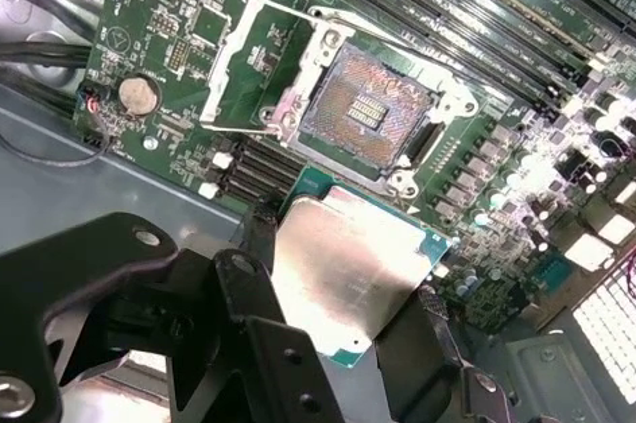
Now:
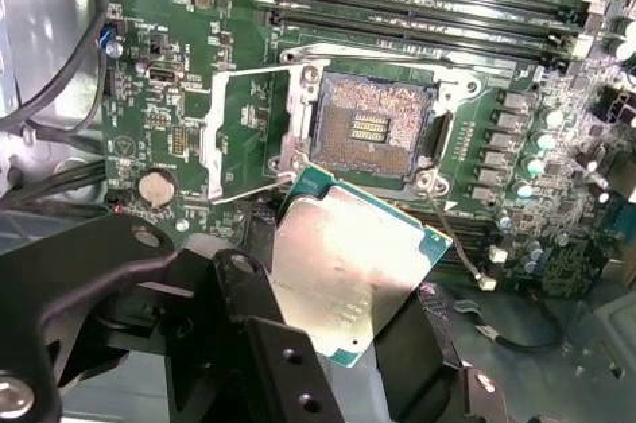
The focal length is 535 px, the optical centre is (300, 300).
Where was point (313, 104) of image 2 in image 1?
[324, 68]
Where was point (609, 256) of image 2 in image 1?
[531, 300]
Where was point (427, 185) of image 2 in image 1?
[400, 184]
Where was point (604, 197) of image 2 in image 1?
[543, 246]
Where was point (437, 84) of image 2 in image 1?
[441, 93]
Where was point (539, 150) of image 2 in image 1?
[505, 186]
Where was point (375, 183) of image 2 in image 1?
[353, 166]
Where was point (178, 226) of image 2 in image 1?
[146, 144]
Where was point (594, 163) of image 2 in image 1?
[546, 214]
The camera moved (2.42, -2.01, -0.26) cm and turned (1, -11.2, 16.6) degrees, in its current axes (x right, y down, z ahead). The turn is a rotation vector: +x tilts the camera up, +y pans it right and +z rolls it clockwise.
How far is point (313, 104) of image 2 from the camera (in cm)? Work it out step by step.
Same point in image 1: (324, 68)
Lens distortion: small
Corrected for the turn = (324, 68) rotated by (-1, 11.2, -16.6) degrees = (361, 63)
Disparity in x = 361 - 313 = 48 px
Pixels from centre = 361 - 300 = 61 px
Depth = (focal length * move right - pixels from centre * move ahead) / disparity = (535 * 2.42 - 61 * (-0.26)) / 48 = (1294.7 - (-15.86)) / 48 = 1310.56 / 48 = 27.3 cm
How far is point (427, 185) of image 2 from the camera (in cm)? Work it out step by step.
Same point in image 1: (400, 184)
Lens distortion: small
Corrected for the turn = (400, 184) rotated by (-1, 11.2, -16.6) degrees = (473, 148)
Disparity in x = 473 - 427 = 46 px
Pixels from centre = 473 - 300 = 173 px
Depth = (focal length * move right - pixels from centre * move ahead) / disparity = (535 * 2.42 - 173 * (-0.26)) / 46 = (1294.7 - (-44.98)) / 46 = 1339.68 / 46 = 29.1 cm
